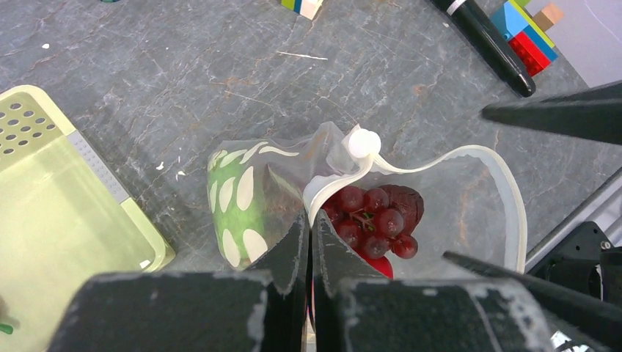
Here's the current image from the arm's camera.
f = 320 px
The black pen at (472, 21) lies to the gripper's right.
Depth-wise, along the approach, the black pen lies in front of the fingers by 378 mm.
